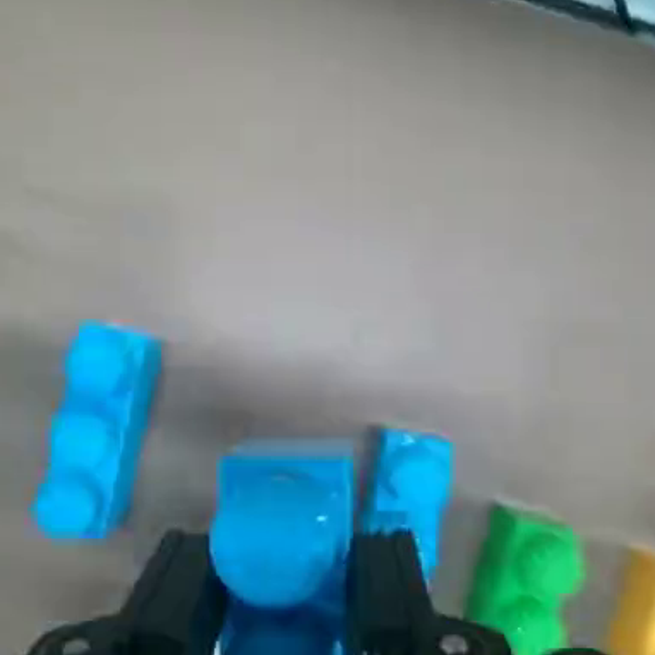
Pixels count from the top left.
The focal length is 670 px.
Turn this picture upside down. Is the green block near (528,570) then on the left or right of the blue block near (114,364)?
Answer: Left
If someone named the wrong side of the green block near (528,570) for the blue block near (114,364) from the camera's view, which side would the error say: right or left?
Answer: Right
